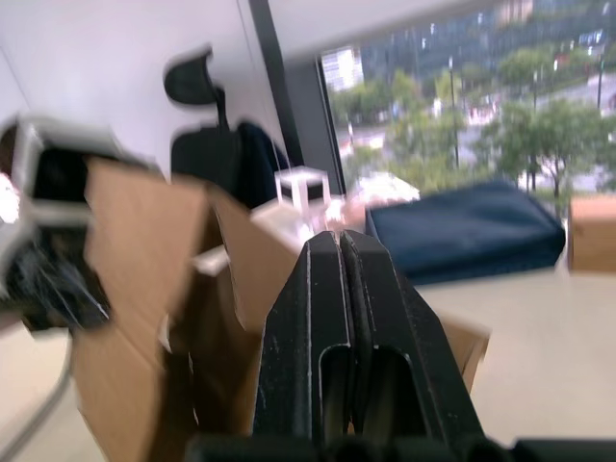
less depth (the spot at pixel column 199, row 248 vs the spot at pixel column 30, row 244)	spot at pixel column 199, row 248
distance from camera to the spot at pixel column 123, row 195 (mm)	142
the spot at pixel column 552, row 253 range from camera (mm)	397
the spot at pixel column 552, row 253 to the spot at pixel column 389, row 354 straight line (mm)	415
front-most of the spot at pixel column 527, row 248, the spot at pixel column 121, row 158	spot at pixel column 121, row 158
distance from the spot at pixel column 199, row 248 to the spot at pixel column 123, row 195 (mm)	59
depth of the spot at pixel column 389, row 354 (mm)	60
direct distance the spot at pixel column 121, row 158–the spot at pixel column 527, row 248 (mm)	390
